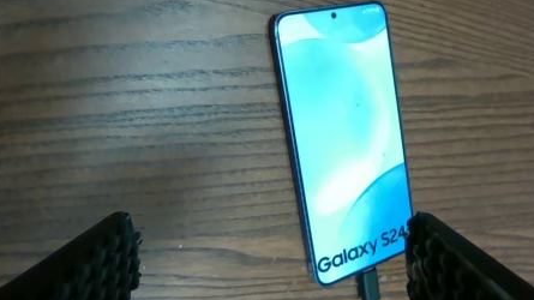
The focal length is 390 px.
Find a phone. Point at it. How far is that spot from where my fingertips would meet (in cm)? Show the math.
Where the fingertips would meet: at (257, 234), depth ≈ 9.5 cm
Phone: at (343, 144), depth ≈ 22.7 cm
Ahead = object depth - fingertip depth = 22.7 - 9.5 = 13.2 cm
Right of the fingertips ≈ 4.9 cm
Down from the fingertips ≈ -0.6 cm
Total distance = sqrt(ahead^2 + right^2 + down^2) = sqrt(13.2^2 + 4.9^2 + (-0.6)^2) = 14.1 cm
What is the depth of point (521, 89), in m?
0.30
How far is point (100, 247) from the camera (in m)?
0.08
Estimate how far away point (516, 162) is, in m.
0.30
